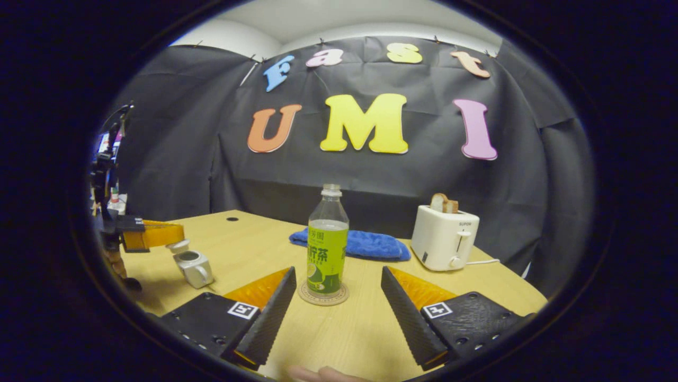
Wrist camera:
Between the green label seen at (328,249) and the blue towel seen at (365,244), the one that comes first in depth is the green label.
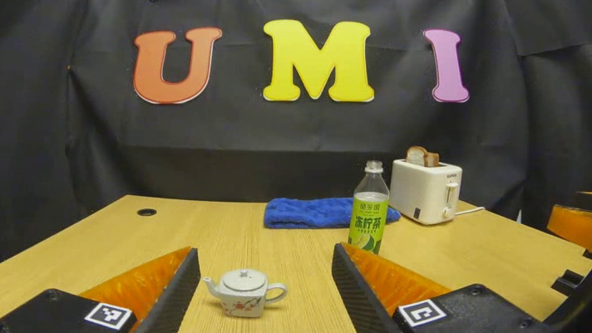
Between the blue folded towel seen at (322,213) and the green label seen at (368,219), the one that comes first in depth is the green label.
